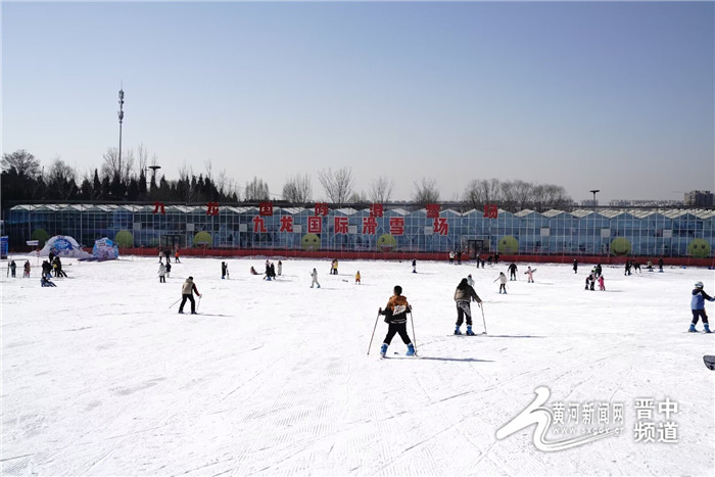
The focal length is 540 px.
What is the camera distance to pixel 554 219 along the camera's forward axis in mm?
53656

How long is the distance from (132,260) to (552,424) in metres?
42.9

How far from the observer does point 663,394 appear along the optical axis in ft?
25.0

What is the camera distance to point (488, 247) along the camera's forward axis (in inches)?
2157

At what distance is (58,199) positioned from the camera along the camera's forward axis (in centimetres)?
7825

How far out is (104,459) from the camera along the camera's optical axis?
5699 mm

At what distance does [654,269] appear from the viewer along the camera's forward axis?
43.2 m

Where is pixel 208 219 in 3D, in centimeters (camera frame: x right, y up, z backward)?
(-1624, 212, -5891)

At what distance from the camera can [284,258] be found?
162 ft

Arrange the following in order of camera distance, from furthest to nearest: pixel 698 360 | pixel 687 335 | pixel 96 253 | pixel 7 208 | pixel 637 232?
pixel 7 208, pixel 637 232, pixel 96 253, pixel 687 335, pixel 698 360

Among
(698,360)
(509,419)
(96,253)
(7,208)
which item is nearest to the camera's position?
(509,419)

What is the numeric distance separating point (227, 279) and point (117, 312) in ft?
44.3

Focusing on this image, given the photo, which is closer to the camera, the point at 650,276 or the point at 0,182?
the point at 650,276

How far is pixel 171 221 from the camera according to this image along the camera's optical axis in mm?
59188

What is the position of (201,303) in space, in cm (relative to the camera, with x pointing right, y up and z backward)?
(-550, -231, -1903)

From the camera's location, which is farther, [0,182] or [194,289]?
[0,182]

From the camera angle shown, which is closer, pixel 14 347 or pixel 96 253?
pixel 14 347

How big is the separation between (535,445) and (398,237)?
50647mm

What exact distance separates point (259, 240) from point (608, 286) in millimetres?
38588

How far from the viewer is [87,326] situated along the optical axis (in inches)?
543

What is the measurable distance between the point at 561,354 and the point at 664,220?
4869 centimetres

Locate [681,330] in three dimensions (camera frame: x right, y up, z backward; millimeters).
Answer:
(8014, -2272, -13320)

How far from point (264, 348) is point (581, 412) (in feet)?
21.2
